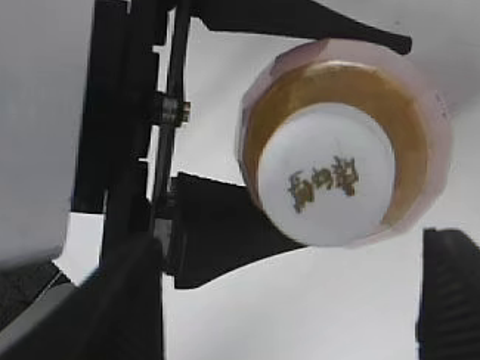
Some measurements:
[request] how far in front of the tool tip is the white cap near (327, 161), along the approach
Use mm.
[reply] The white cap near (327, 161): 54 mm.
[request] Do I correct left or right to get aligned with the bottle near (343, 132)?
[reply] Right!
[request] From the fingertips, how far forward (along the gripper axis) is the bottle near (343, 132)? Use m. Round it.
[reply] About 0.06 m, forward only.
